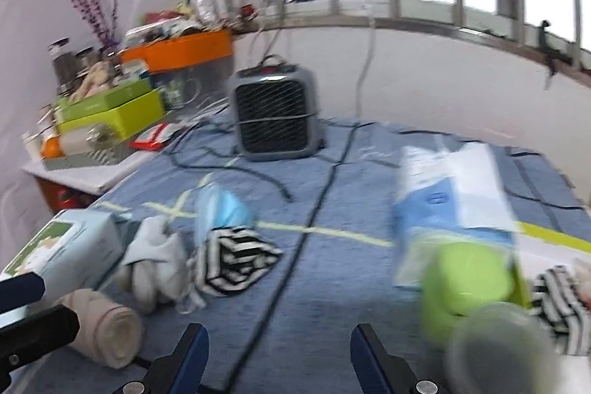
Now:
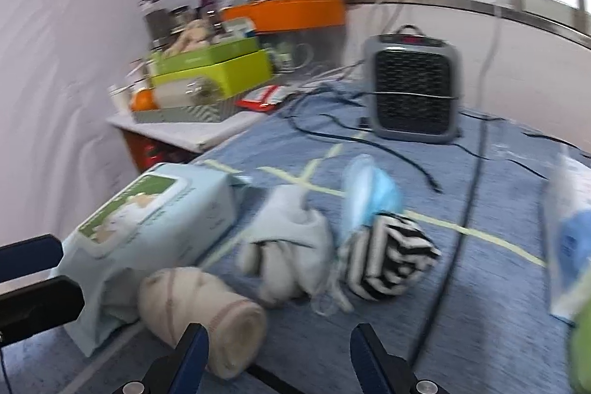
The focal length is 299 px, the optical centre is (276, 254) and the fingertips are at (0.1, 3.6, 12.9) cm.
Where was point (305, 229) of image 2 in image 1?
[159, 249]
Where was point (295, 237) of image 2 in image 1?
[153, 256]
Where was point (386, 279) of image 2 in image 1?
[230, 278]
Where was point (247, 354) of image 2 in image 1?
[131, 348]
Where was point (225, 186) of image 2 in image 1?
[110, 224]
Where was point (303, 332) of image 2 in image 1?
[171, 327]
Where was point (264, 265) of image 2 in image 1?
[133, 280]
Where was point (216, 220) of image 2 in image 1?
[106, 251]
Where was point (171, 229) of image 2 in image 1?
[71, 262]
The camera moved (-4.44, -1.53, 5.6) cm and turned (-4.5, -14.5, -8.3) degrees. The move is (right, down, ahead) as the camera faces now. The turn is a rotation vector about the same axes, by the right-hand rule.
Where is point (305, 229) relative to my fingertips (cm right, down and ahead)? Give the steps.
Same point in image 1: (159, 249)
Lens distortion: too large to triangulate
Depth by eye ≈ 16.8 cm
Right of the camera = (x − centre x) × depth / focal length = (305 − 276) × 16.8 / 299 = 1.6 cm
Down from the camera = (y − centre y) × depth / focal length = (229 − 254) × 16.8 / 299 = -1.4 cm
From the fingertips = (right, down, depth) − fingertips = (1.6, -1.4, 16.8) − (0.1, 3.6, 12.9) = (1.5, -5.0, 3.9) cm
Between the fingers? no
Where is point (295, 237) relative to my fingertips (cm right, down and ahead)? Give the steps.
Same point in image 1: (153, 256)
Lens distortion: too large to triangulate
Depth by eye ≈ 16.6 cm
Right of the camera = (x − centre x) × depth / focal length = (295 − 276) × 16.6 / 299 = 1.1 cm
Down from the camera = (y − centre y) × depth / focal length = (237 − 254) × 16.6 / 299 = -0.9 cm
From the fingertips = (right, down, depth) − fingertips = (1.1, -0.9, 16.6) − (0.1, 3.6, 12.9) = (1.0, -4.5, 3.7) cm
Between the fingers? no
